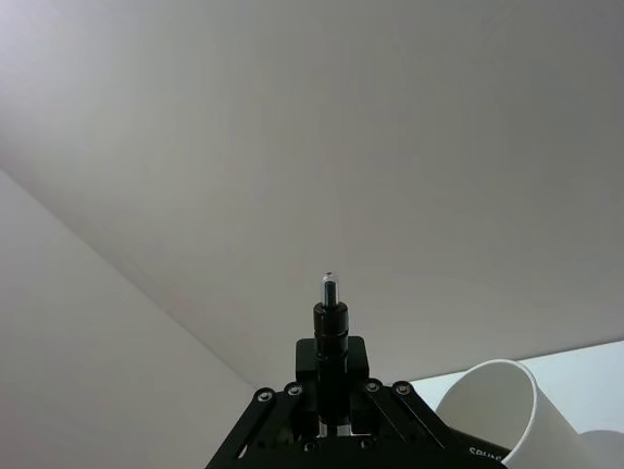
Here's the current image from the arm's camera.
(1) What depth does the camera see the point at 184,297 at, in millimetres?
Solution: Estimated at 767 mm.
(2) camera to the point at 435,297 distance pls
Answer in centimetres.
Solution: Maybe 45.7 cm.
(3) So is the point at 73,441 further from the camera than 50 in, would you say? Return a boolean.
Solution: False
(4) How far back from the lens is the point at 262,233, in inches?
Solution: About 20.8 in from the camera.
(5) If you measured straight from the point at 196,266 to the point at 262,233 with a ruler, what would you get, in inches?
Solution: About 7.1 in apart.
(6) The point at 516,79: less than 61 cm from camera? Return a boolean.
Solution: True
